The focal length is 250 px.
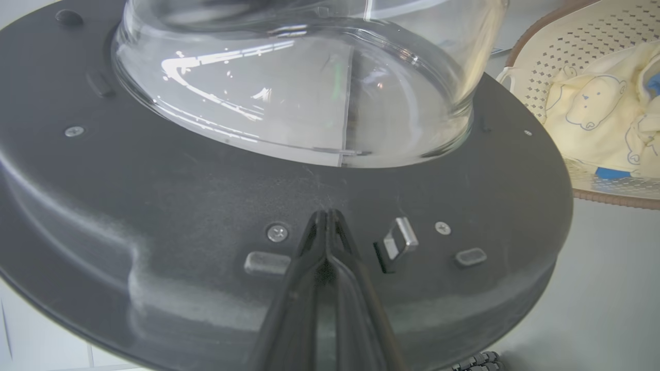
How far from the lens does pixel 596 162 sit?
32.3cm

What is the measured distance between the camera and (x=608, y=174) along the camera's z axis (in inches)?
12.30

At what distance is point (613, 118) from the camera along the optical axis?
0.304 metres

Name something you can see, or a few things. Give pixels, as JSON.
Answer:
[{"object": "metal latch", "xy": [399, 242]}]
